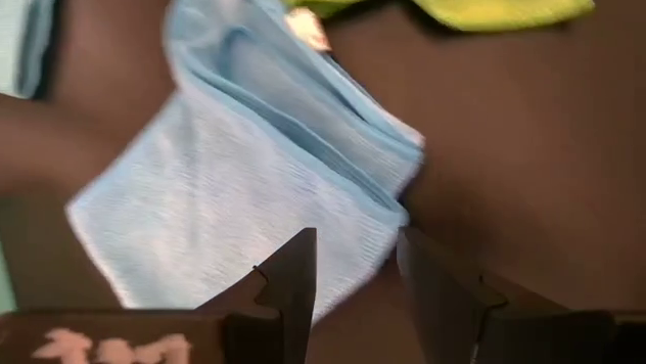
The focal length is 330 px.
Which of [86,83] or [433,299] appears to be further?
[86,83]

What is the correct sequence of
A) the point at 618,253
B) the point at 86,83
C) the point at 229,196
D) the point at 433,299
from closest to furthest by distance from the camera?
the point at 433,299 → the point at 618,253 → the point at 229,196 → the point at 86,83

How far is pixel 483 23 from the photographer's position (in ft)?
0.482

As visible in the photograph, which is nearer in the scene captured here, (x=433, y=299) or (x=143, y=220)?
(x=433, y=299)

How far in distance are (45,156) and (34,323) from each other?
0.274m

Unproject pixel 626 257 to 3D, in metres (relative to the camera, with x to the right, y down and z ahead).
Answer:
(0.123, 0.030, 0.132)

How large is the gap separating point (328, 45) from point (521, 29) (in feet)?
0.301

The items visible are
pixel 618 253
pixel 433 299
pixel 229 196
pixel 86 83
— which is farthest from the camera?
pixel 86 83

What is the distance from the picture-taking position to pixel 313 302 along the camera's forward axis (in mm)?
92

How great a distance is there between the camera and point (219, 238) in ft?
0.612

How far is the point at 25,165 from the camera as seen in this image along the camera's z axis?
0.250 meters

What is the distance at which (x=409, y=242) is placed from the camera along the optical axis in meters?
0.092

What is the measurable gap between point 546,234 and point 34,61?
1.130 ft

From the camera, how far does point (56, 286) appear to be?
0.233m

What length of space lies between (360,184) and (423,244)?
0.072 metres

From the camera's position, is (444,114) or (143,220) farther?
(143,220)

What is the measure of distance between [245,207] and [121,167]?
3.77 inches

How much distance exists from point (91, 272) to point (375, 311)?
0.193 metres

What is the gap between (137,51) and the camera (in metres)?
0.219

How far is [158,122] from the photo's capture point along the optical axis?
8.05 inches

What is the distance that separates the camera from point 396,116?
0.538ft

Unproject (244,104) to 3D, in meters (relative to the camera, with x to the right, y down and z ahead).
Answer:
(-0.039, -0.038, 0.165)

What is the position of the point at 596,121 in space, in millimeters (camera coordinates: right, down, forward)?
(116, -26, 138)
